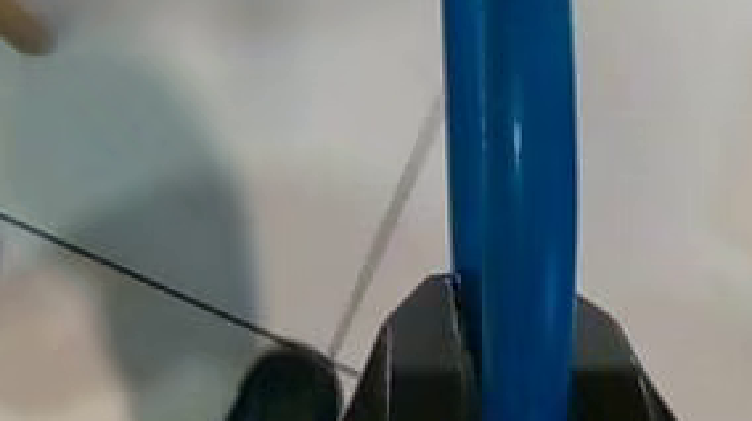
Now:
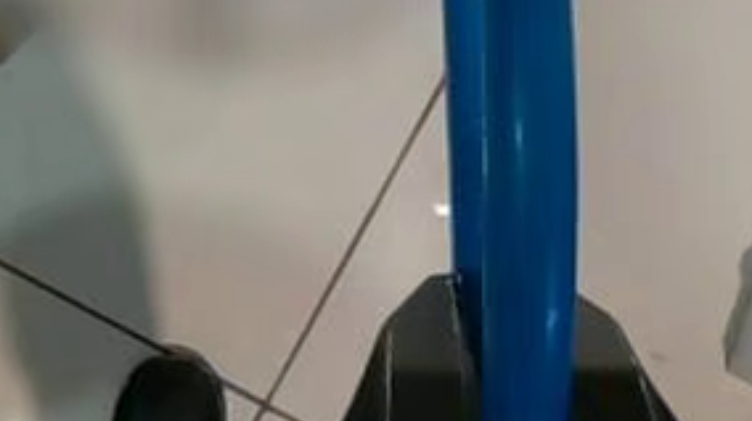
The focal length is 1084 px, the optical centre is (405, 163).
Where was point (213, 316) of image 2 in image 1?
[274, 278]
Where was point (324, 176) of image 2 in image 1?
[369, 131]
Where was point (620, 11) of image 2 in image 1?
out of view
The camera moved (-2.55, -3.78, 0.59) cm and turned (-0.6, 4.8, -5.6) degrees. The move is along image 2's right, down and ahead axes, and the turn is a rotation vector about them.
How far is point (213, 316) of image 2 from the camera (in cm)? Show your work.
Same point in image 1: (274, 278)
Lens distortion: small
Corrected for the turn = (274, 278) rotated by (0.6, -4.8, 5.6) degrees = (171, 250)
Parallax in y = 250 - 316 = -66 px
Pixels from centre = 250 - 163 = 87 px
Depth = (focal length · move down - pixels from centre · move ahead) / parallax = (1084 · (-3.78) - 87 · 0.59) / (-66) = (-4097.52 - 51.33) / (-66) = -4148.85 / (-66) = 62.9 cm
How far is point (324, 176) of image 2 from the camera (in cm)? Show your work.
Same point in image 1: (369, 131)
Lens distortion: small
Corrected for the turn = (369, 131) rotated by (0.6, -4.8, 5.6) degrees = (282, 112)
Parallax in y = 112 - 176 = -64 px
Pixels from centre = 112 - 163 = -51 px
Depth = (focal length · move down - pixels from centre · move ahead) / parallax = (1084 · (-3.78) - (-51) · 0.59) / (-64) = (-4097.52 - (-30.09)) / (-64) = -4067.43 / (-64) = 63.6 cm
